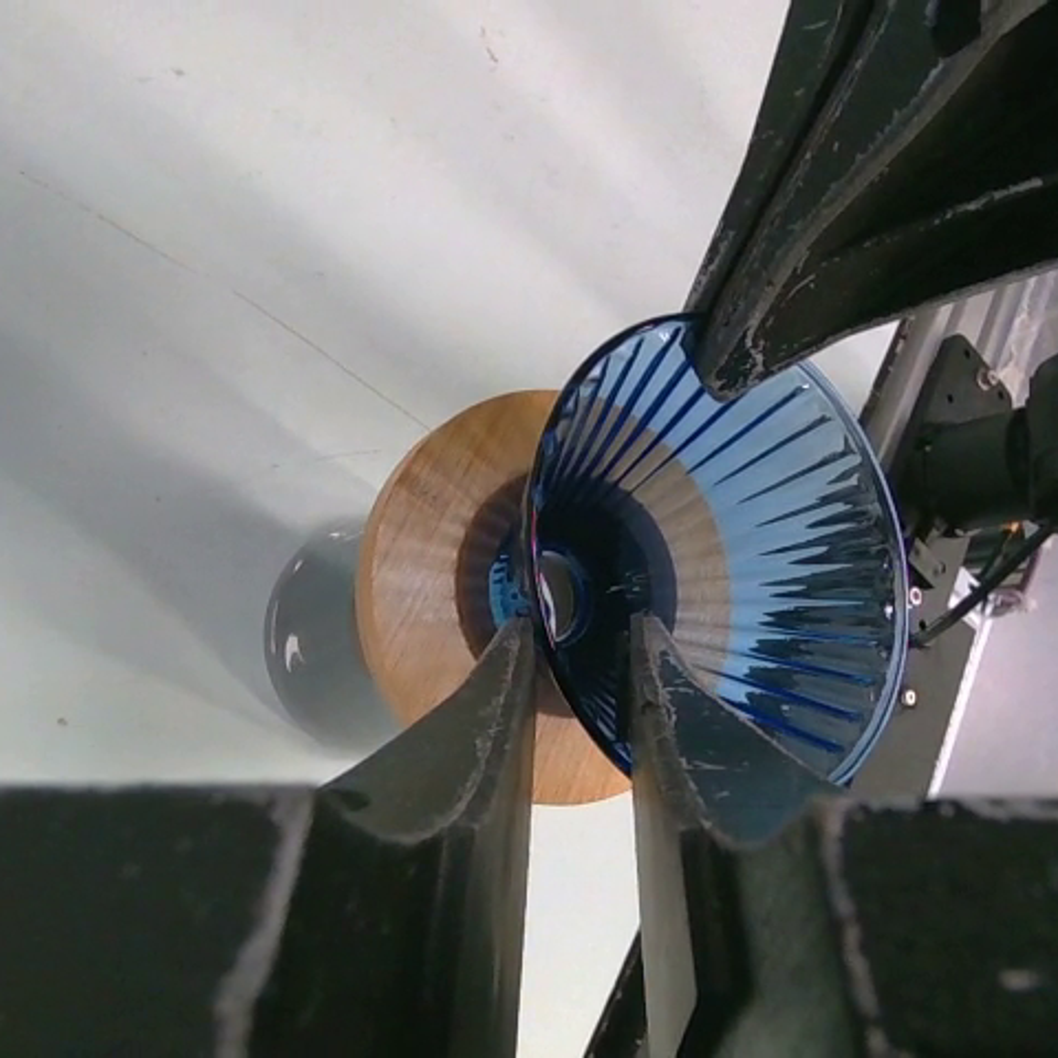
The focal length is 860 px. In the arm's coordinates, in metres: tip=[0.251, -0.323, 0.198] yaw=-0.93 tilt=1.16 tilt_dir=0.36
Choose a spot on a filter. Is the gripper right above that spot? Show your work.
Filter: at (737, 519)
Spot straight below the gripper: (468, 654)
Offset right in the picture ~ 0.058 m
Offset up in the picture ~ 0.032 m
Picture right, in the arm's axes = (cos(yaw), sin(yaw)) = (cos(-0.93), sin(-0.93)) = (0.598, -0.802)
Picture up, in the arm's axes = (-sin(yaw), cos(yaw)) = (0.802, 0.598)
Move = offset right * picture right + offset up * picture up = 0.058 * (0.598, -0.802) + 0.032 * (0.802, 0.598) = (0.060, -0.027) m
New position = tip + move = (0.251, -0.323) + (0.060, -0.027) = (0.311, -0.350) m
Distance to move = sqrt(0.060**2 + (-0.027)**2) = 0.066 m
Lined up (within 0.02 m)? 0.066 >= 0.02, so no
